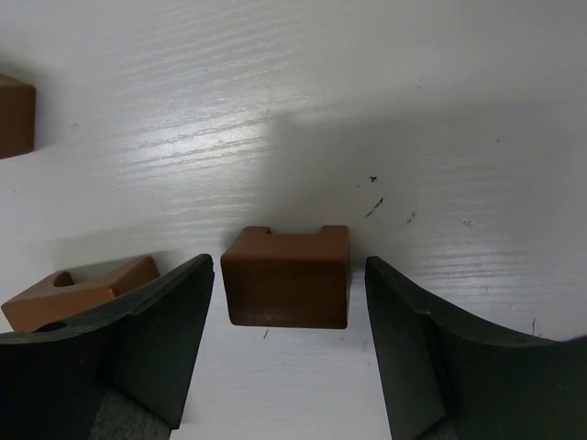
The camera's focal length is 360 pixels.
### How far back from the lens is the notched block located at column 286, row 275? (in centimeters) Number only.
12.1

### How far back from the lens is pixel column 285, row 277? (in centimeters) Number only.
12.1

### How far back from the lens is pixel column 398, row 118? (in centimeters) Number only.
12.9

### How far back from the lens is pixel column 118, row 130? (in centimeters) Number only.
14.8

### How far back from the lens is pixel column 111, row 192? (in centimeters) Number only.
15.8

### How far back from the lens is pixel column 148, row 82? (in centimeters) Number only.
13.9

